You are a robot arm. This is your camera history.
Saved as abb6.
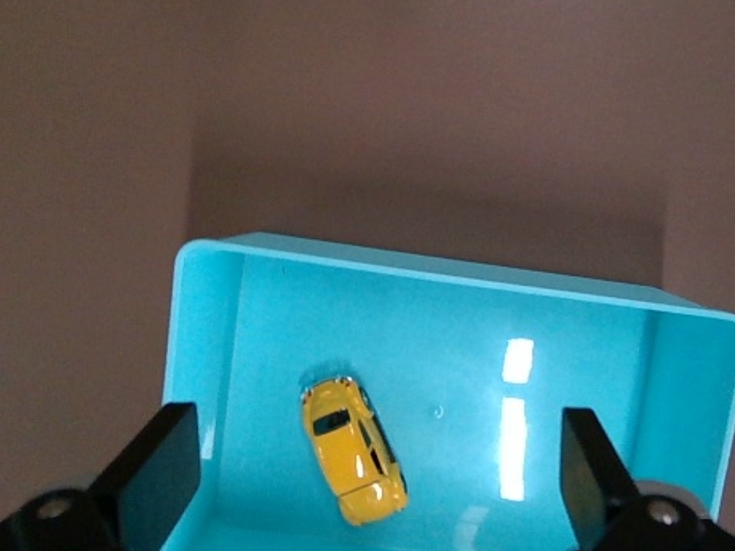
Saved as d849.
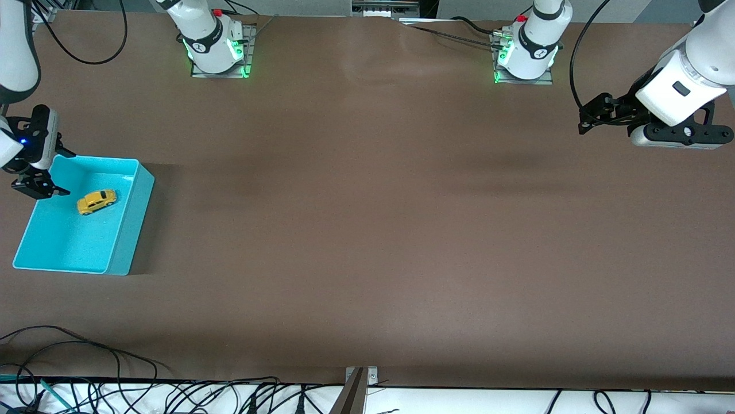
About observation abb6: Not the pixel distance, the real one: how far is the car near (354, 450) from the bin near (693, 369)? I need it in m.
0.229 meters

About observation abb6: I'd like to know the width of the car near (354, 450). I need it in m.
0.046 meters

